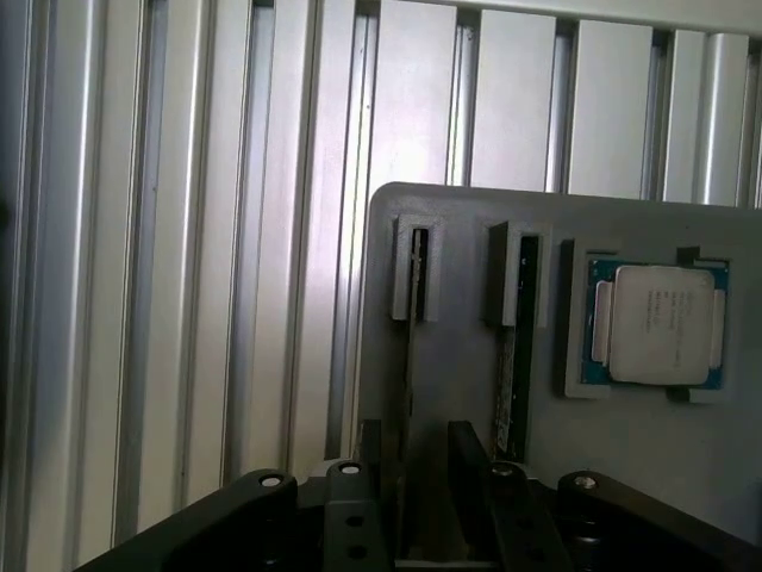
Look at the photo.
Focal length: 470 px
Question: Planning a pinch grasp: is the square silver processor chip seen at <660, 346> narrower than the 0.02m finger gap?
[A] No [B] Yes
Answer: [A]

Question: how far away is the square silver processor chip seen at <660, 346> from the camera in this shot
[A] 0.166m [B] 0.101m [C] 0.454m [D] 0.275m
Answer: [A]

